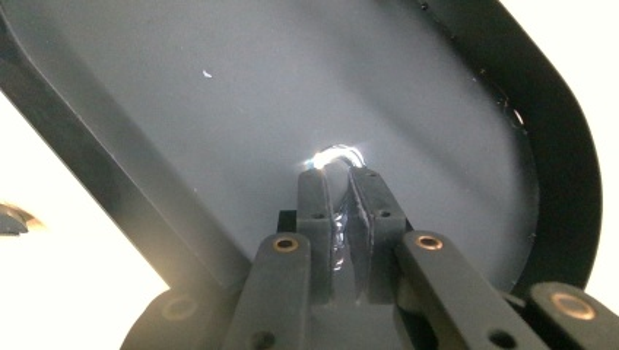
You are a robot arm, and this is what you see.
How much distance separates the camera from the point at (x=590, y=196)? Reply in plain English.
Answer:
It's 11.5 cm away.
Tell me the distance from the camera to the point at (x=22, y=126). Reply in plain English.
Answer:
Depth: 14.0 cm.
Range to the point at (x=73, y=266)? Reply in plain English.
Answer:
Somewhere near 13.8 cm.
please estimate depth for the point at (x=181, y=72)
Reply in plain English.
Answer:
Estimated at 13.9 cm.
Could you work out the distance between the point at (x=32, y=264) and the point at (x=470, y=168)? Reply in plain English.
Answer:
Best guess: 19.8 cm.
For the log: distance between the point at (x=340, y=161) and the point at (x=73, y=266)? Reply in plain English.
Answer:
About 12.6 cm apart.
